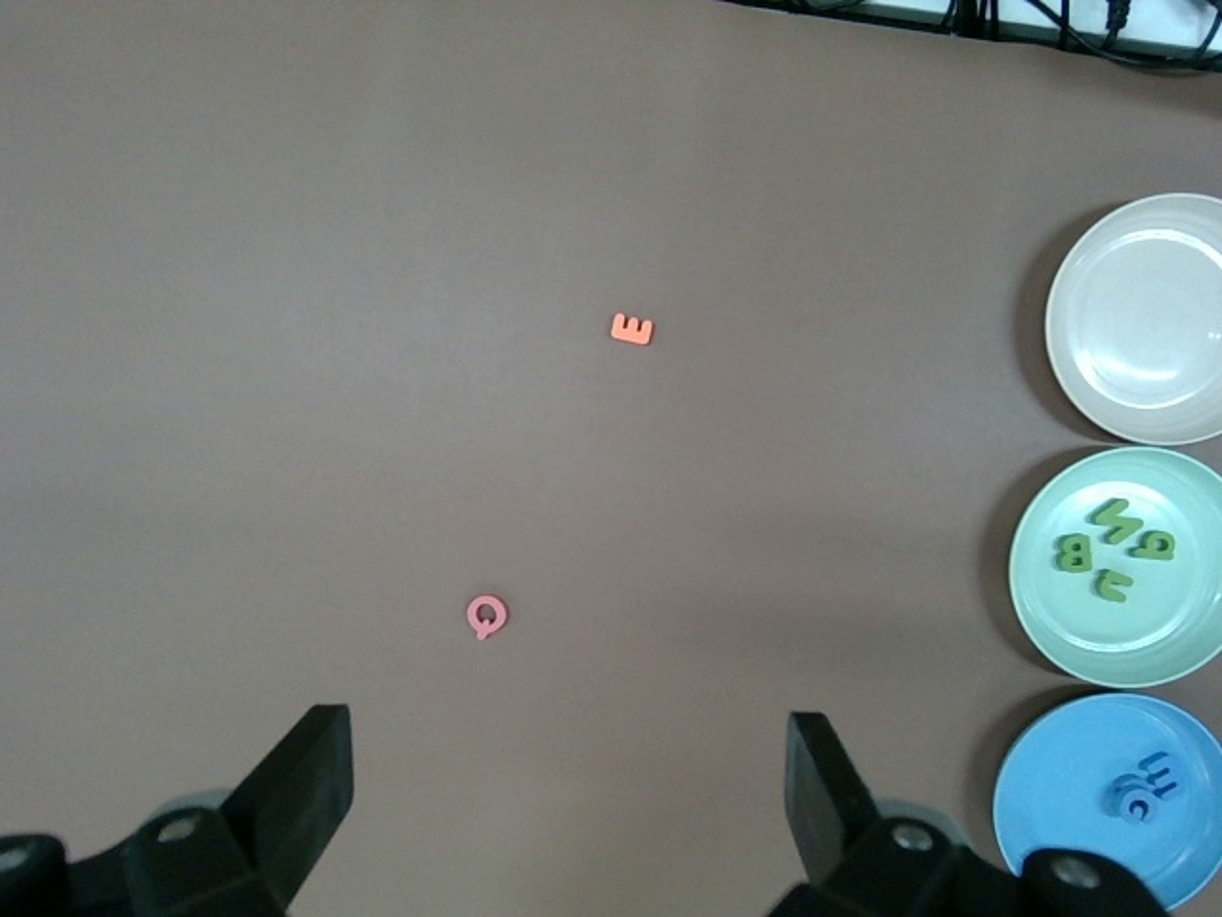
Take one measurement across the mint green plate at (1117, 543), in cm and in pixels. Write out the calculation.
Physical span ≈ 19.6 cm
Edge pixels: (1116, 449), (1116, 686)
Span in the image = 686 - 449 = 237 px
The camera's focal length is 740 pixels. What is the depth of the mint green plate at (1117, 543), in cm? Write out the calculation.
Depth = focal length * physical span / span in the image = 740 * 19.6 / 237 = 61.2 cm
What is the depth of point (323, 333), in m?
0.63
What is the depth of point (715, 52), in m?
0.60
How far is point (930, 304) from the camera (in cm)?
61.2
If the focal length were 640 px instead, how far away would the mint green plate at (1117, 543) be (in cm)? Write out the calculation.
Depth = focal length * physical span / span in the image = 640 * 19.6 / 237 = 52.9 cm
